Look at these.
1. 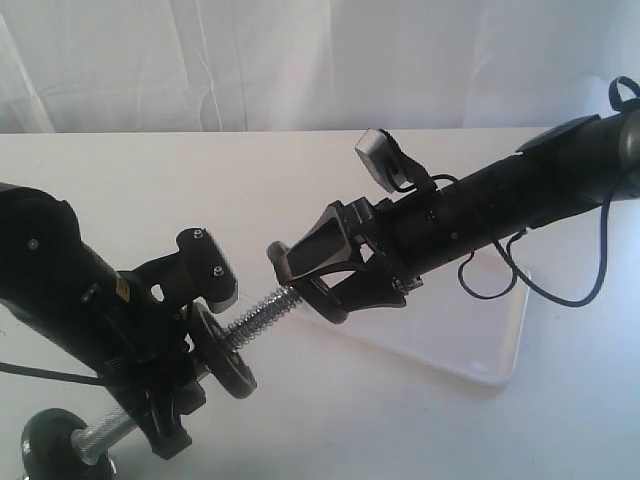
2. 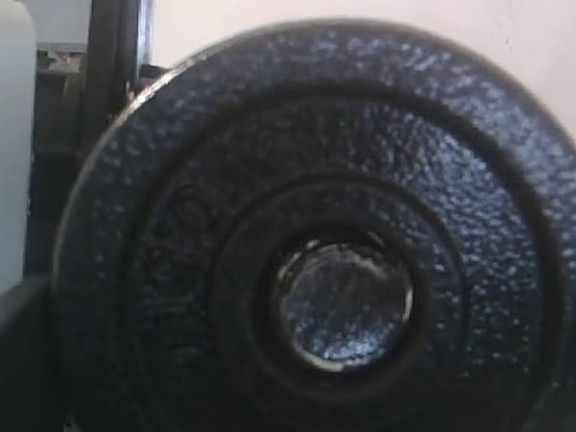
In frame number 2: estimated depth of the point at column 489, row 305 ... 9.7 centimetres
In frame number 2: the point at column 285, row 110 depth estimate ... 9.3 centimetres
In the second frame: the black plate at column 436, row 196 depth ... 9.5 centimetres
